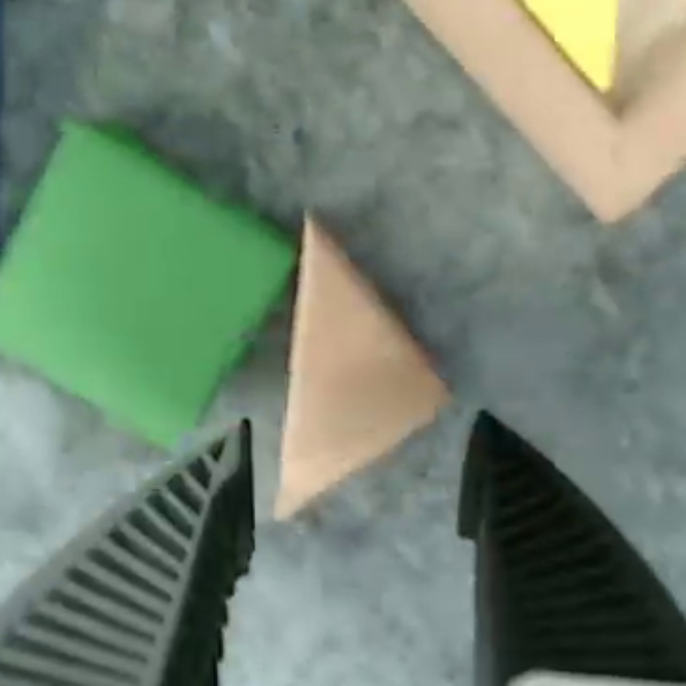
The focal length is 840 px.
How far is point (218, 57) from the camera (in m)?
0.118
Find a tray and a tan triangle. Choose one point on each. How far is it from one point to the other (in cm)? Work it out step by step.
Tray: pixel (683, 98), depth ≈ 11.0 cm
Tan triangle: pixel (345, 370), depth ≈ 12.3 cm
Gap in the image plane ≈ 5.6 cm
Depth gap = 12.3 − 11.0 = 1.3 cm
Distance = √(gap in the image plane² + depth gap²) = √(5.6² + 1.3²) = 5.7 cm
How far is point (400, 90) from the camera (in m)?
0.119
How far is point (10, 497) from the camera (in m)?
0.144
